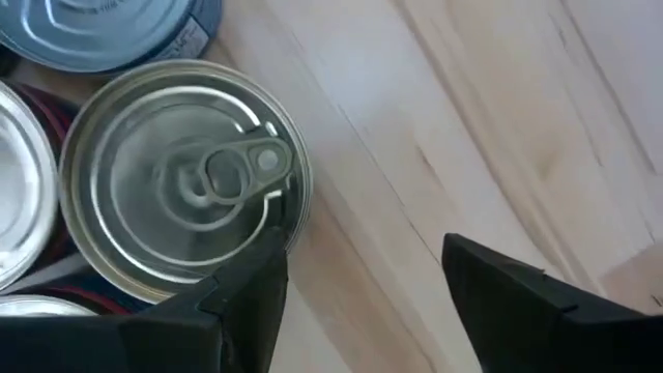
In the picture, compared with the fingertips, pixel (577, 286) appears lower.
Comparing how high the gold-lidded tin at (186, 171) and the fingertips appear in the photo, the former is higher.
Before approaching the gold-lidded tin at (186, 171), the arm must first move 63 millimetres to the left and 20 millimetres up.
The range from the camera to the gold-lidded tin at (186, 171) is 119 millimetres.
